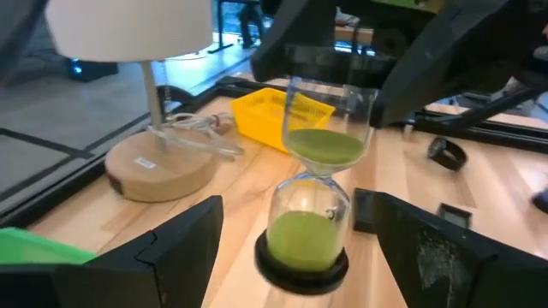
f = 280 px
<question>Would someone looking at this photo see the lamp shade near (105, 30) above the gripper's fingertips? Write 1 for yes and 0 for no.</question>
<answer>1</answer>
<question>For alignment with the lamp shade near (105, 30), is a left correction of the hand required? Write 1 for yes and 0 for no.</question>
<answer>1</answer>
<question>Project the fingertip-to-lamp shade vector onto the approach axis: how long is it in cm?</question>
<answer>about 16.1 cm</answer>
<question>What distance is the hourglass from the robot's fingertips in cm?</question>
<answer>about 2.3 cm</answer>
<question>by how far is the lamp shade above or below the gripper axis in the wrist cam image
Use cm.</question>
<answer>7.7 cm up</answer>
